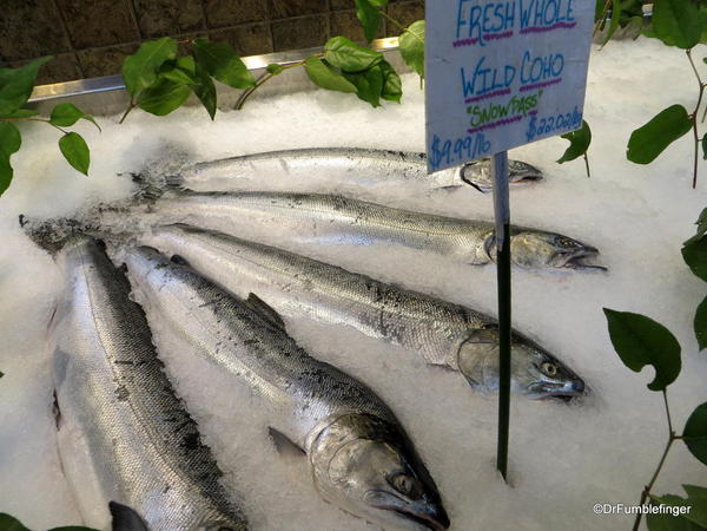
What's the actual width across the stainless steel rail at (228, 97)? Maybe 3.7 centimeters.
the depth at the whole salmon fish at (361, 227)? It's about 99.2 centimeters away.
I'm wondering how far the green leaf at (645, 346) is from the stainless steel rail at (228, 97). About 86.2 centimeters apart.
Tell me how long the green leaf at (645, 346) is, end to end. 9.1 centimeters end to end.
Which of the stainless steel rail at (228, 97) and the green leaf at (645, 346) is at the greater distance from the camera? The stainless steel rail is deeper.
